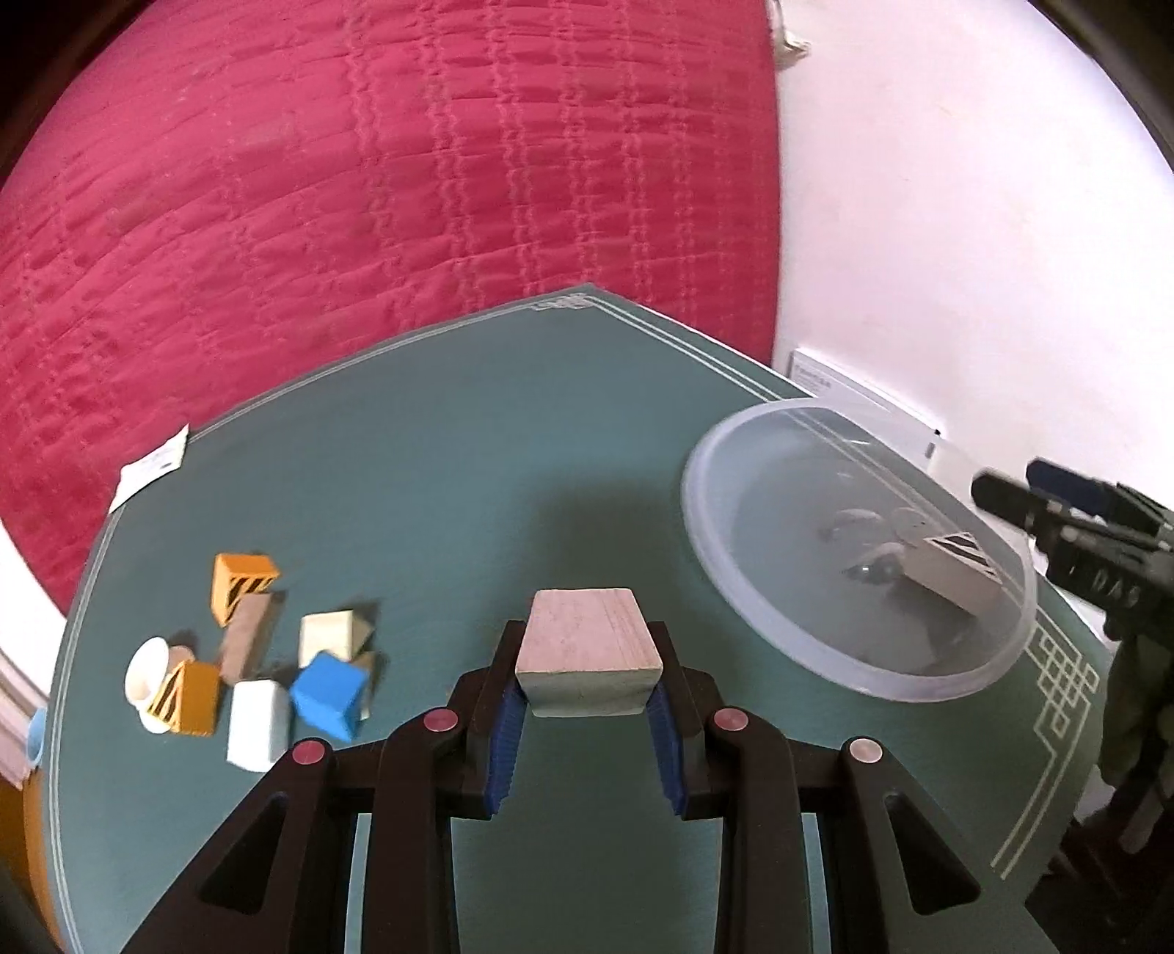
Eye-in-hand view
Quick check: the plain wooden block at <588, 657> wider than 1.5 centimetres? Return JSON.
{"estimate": true}

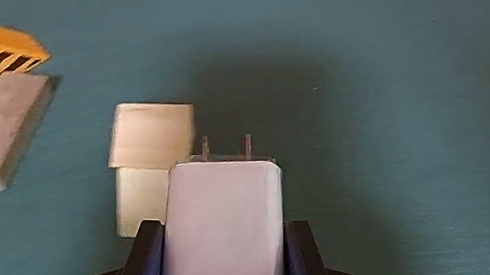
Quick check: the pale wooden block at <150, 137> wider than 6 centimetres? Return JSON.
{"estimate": false}

